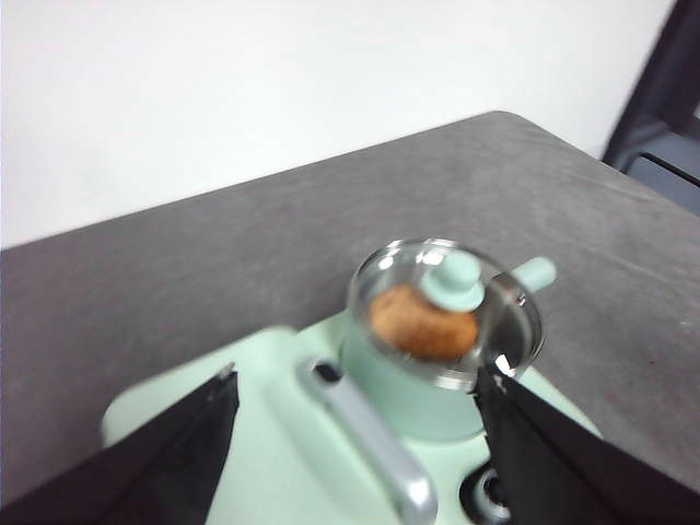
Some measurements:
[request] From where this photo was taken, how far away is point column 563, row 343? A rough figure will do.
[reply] Depth: 59 cm.
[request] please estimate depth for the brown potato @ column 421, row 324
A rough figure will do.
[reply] The brown potato @ column 421, row 324 sits about 40 cm away.
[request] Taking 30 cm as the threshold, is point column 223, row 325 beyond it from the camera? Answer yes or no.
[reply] yes
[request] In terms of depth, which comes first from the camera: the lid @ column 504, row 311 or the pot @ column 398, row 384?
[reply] I'd say the pot.
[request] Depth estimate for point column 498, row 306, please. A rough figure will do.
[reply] I'd say 46 cm.
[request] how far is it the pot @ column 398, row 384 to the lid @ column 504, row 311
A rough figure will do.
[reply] That's roughly 14 cm.
